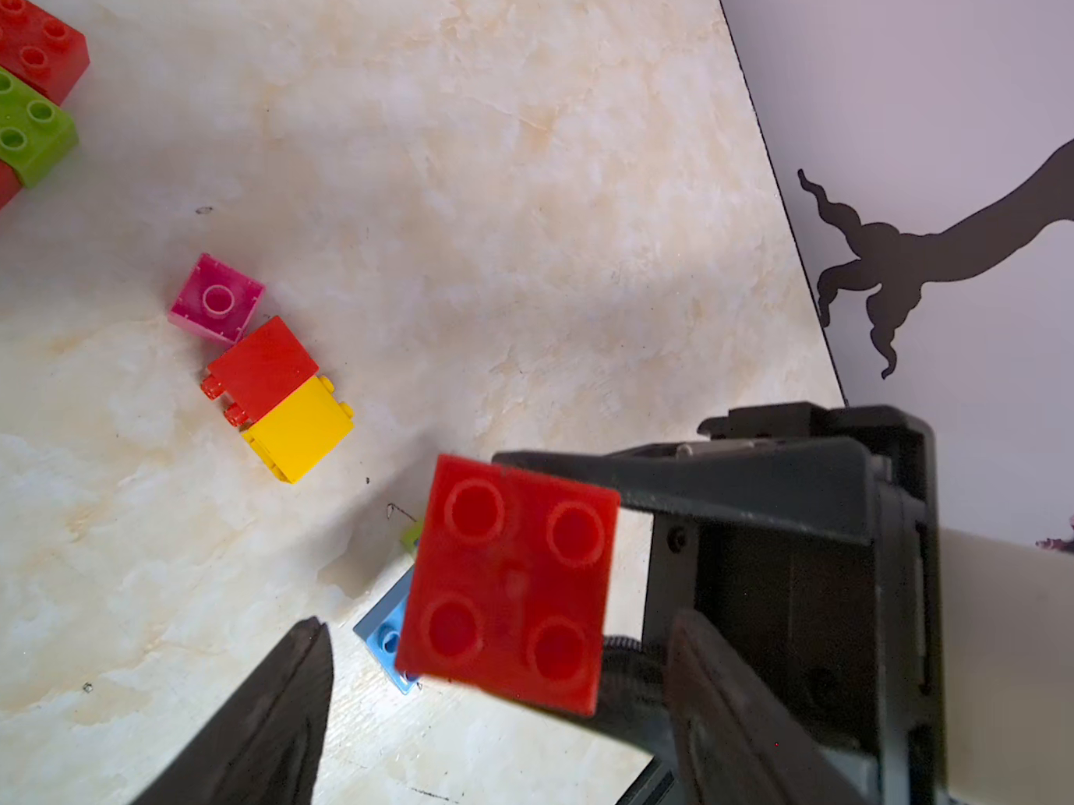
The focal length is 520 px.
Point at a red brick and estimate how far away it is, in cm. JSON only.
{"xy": [509, 580], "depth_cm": 8.3}
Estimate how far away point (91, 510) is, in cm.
22.7
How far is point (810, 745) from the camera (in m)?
0.07
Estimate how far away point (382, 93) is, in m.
0.34
